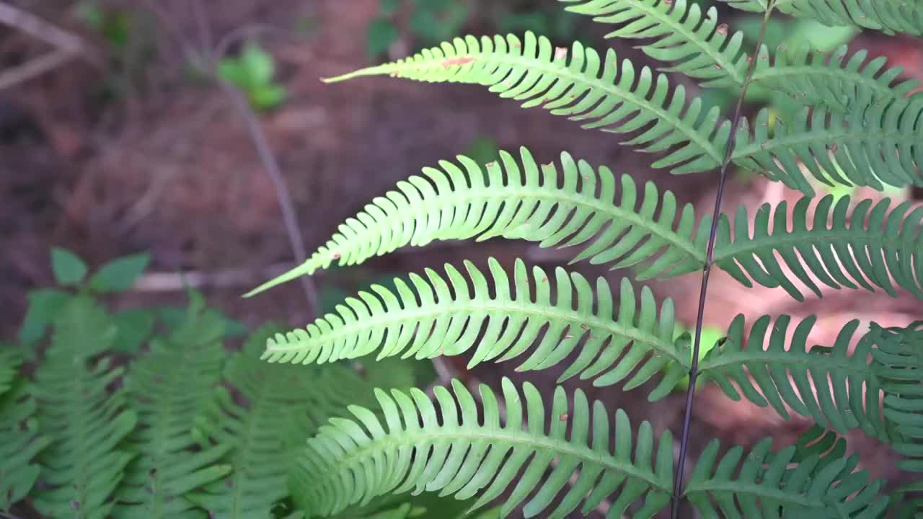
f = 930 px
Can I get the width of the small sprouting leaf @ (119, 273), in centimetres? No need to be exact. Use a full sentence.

To fit around the small sprouting leaf @ (119, 273), the fingers should spread 1 cm.

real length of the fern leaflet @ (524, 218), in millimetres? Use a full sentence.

Measured along its longest side, the fern leaflet @ (524, 218) is about 110 mm.

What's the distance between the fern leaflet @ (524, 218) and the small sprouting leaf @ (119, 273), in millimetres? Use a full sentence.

The small sprouting leaf @ (119, 273) lies at a distance from the fern leaflet @ (524, 218) of about 178 mm.

